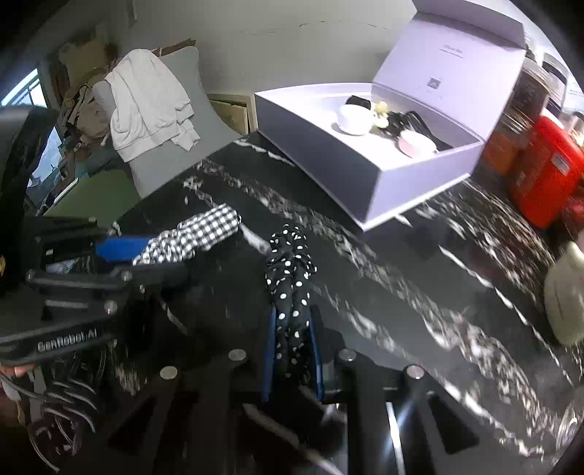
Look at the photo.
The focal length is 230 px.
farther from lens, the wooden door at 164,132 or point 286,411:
wooden door not visible
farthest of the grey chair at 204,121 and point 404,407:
the grey chair at 204,121
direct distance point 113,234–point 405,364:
217 mm
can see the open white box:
yes
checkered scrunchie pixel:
197,234
